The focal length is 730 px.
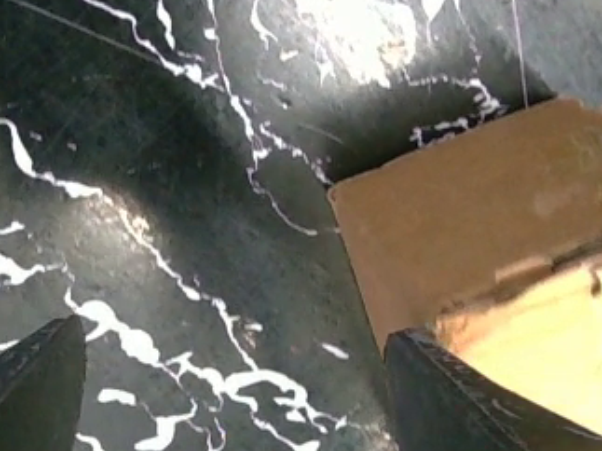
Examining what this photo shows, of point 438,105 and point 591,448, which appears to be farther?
point 438,105

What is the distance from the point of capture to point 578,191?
0.164m

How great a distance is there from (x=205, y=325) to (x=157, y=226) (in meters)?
0.035

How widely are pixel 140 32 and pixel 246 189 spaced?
0.166 feet

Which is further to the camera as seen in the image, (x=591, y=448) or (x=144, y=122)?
(x=144, y=122)

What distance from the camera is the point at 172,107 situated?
189 millimetres

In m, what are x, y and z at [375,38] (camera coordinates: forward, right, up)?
(0.193, 0.019, 0.049)

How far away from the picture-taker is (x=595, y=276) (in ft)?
0.476

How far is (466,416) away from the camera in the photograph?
0.328 ft

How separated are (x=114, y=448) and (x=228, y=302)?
63 mm

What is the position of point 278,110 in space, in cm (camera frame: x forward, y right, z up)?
(19.5, -0.6, 3.0)

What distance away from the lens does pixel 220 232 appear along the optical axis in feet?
0.674

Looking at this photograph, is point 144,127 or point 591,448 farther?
point 144,127

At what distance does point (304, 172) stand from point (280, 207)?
0.012 metres

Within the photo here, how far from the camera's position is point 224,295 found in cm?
21.4

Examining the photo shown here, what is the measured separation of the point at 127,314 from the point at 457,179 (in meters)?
0.100

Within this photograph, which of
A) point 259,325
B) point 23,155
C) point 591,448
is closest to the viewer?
point 591,448

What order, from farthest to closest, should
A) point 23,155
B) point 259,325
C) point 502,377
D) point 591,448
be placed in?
point 259,325
point 23,155
point 502,377
point 591,448

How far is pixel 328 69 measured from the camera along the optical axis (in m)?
0.194

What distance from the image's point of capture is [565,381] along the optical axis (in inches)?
6.02

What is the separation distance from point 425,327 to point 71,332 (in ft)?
0.225

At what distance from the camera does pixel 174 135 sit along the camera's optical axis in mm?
192

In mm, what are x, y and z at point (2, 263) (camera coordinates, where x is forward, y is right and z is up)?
(195, -82, -11)
